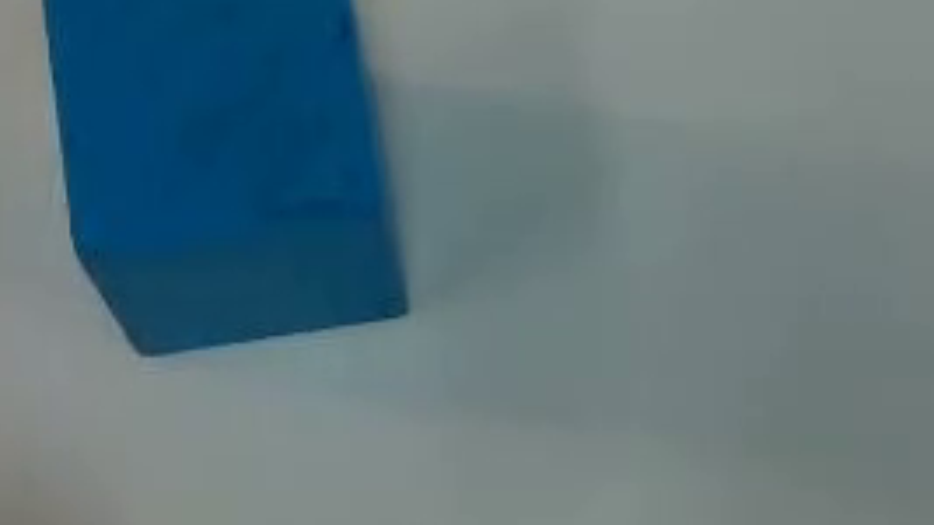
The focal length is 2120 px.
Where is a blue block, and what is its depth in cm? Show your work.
Position in the image: (218, 138)
Opposite edges: (65, 169), (373, 121)
Size in the image = √((373 - 65)² + (169 - 121)²) = 312 px
Real size ≈ 4.9 cm
Distance = focal length × real size / size in the image = 2120 × 4.9 / 312 = 33.3 cm
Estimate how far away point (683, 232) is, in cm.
38.8
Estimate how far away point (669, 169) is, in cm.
39.1
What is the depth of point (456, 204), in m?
0.39
